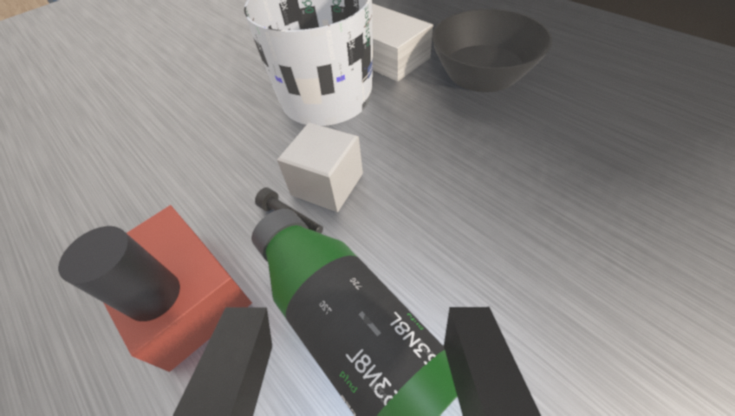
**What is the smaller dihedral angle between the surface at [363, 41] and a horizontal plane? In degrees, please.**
roughly 88°

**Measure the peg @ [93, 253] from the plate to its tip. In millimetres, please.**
roughly 43 mm

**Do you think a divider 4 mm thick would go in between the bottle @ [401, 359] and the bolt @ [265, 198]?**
yes

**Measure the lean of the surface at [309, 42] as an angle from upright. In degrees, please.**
roughly 1°

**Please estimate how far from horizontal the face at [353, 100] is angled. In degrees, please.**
roughly 85°

